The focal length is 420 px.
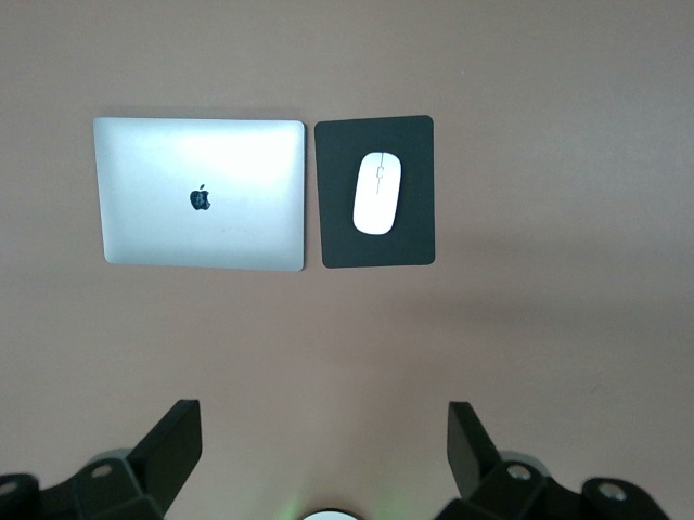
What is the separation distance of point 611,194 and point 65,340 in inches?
33.57

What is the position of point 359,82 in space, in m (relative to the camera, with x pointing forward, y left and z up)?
(0.570, -0.012, 0.248)

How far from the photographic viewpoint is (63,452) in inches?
27.84

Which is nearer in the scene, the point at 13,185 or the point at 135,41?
the point at 135,41

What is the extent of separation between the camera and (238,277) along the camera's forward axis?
0.632m

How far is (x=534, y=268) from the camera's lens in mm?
607

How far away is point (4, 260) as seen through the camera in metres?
0.645

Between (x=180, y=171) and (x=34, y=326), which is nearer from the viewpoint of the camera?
(x=180, y=171)

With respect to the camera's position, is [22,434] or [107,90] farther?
[22,434]

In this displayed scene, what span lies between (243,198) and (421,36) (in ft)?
1.074

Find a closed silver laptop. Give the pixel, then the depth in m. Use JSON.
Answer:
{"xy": [201, 193], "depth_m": 0.603}

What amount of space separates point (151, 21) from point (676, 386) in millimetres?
925

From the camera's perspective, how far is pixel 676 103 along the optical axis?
55.5cm

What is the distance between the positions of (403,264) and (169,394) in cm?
43.1

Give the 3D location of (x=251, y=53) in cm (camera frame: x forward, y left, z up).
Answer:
(57.0, 13.6, 28.8)

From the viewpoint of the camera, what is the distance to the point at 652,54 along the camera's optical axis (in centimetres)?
54.5

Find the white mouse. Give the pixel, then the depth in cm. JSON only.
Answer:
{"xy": [377, 193], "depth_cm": 58.2}

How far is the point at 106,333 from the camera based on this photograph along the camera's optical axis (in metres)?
0.661

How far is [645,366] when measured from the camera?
62.7 cm
